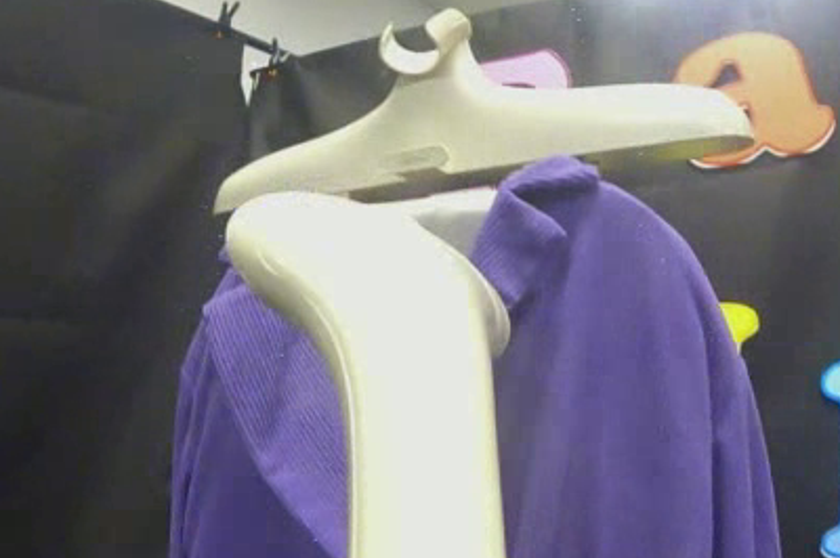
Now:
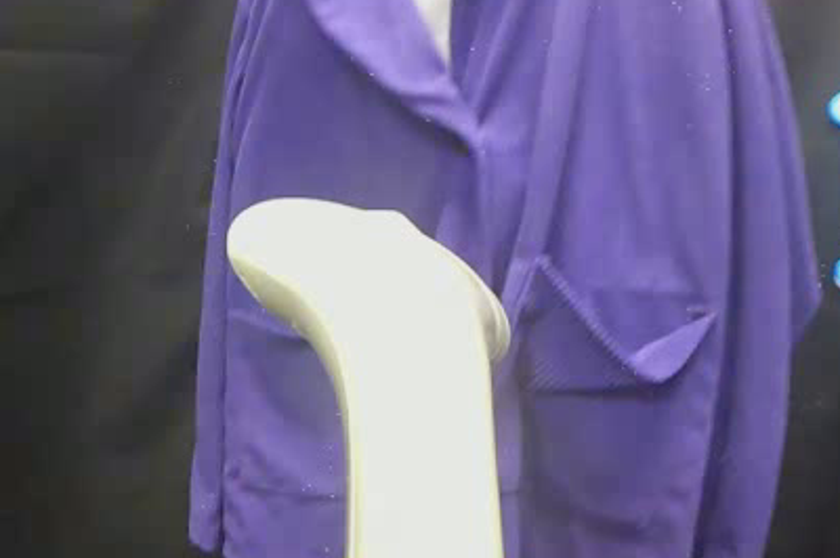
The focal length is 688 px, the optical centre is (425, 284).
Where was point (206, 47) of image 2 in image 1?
[173, 302]
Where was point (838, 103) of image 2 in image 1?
[831, 377]
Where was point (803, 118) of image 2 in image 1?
[792, 397]
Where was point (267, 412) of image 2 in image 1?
out of view
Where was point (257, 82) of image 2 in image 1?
[205, 487]
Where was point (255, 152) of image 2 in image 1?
out of view
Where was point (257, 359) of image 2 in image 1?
out of view
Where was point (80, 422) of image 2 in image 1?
out of view
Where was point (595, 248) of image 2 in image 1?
out of view
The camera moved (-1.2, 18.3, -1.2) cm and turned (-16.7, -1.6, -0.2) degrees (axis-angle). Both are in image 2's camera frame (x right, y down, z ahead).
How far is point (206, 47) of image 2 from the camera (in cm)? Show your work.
In image 1: (173, 302)
Lens distortion: too large to triangulate
Estimated depth ≈ 106.3 cm
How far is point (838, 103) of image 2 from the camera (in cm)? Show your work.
In image 1: (831, 377)
Lens distortion: too large to triangulate
Estimated depth ≈ 77.3 cm
